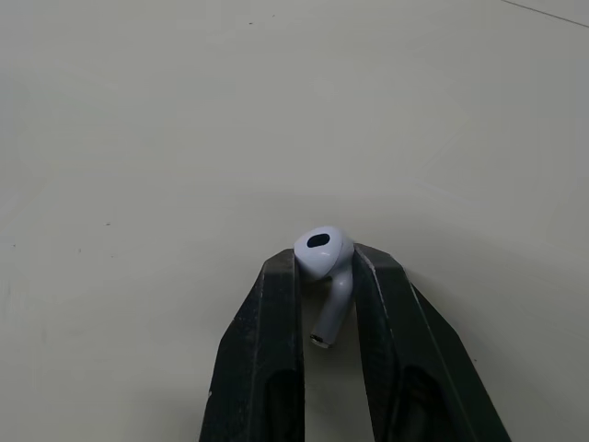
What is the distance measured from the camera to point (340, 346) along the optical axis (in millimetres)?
93

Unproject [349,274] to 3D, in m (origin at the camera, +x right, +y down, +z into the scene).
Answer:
(0.013, 0.013, 0.090)

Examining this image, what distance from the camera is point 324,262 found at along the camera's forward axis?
0.09 meters

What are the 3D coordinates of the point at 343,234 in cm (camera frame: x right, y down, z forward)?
(1.3, 0.3, 9.4)

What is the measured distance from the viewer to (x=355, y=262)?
0.291ft

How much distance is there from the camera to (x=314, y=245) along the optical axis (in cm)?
9.5

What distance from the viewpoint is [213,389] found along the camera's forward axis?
60mm

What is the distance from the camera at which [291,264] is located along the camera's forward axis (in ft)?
0.27

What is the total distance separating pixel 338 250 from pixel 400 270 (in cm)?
1.8

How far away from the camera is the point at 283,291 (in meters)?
0.07

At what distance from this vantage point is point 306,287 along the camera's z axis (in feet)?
0.31

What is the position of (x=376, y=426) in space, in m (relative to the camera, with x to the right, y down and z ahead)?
(0.016, 0.041, 0.071)

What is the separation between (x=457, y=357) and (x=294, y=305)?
30mm

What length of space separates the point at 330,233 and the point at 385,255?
0.051ft

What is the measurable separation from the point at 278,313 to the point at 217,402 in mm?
18

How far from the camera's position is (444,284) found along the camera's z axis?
0.10 meters
